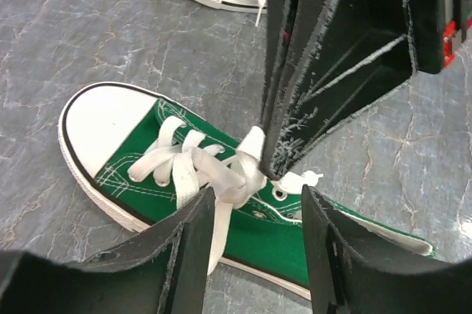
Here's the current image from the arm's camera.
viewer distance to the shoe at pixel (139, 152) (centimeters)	21.1
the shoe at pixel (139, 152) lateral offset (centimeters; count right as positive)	-7.8
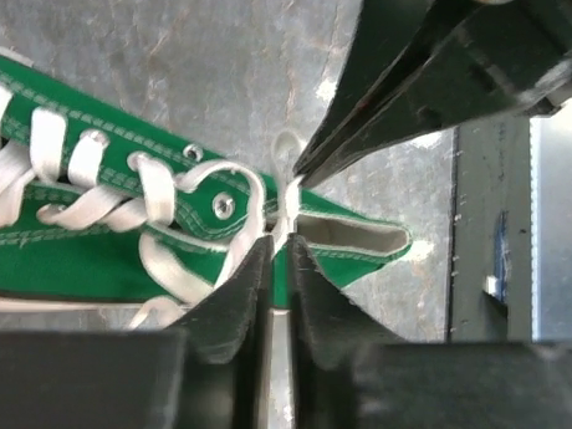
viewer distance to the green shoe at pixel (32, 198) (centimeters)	15.8
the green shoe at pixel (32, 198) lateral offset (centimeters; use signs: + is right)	-8.0
